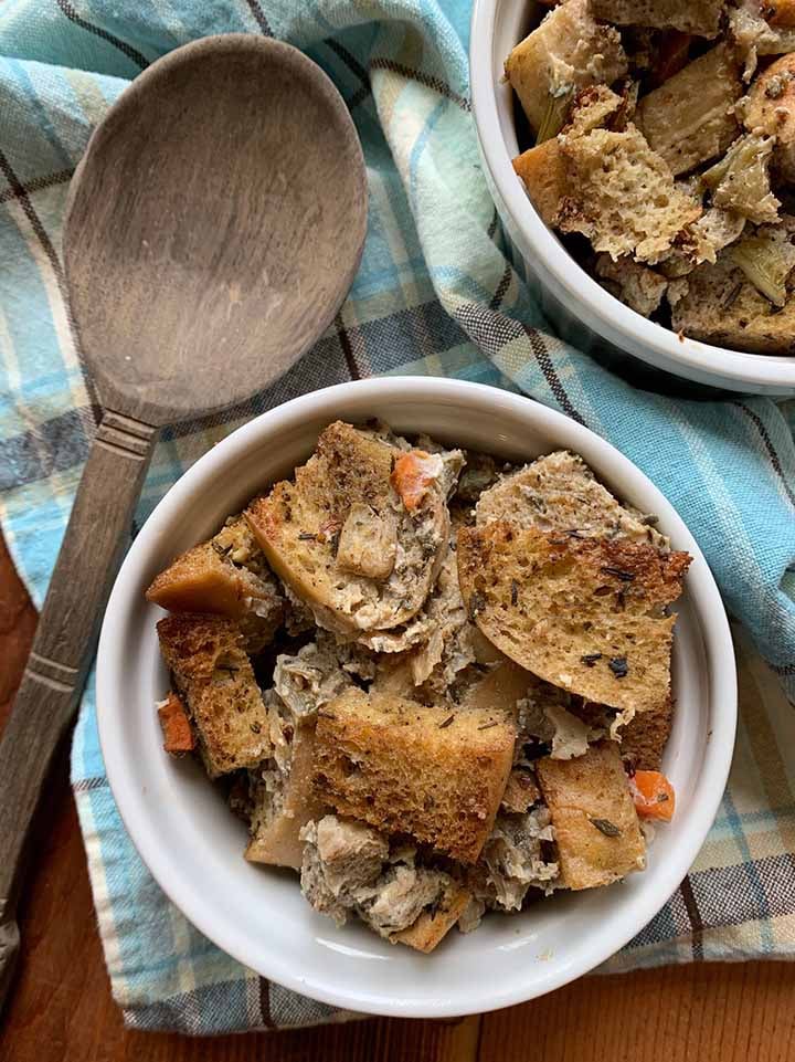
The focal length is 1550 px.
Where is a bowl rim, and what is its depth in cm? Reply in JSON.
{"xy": [564, 439], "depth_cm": 31.9}
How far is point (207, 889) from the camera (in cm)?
31.5
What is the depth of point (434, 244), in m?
0.35
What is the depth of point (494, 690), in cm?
31.4
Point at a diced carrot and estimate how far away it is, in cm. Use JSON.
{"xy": [176, 726], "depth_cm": 32.0}
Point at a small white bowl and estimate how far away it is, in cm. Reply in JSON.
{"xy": [269, 894], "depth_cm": 32.3}
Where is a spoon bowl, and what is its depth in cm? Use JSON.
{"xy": [213, 227], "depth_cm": 34.7}
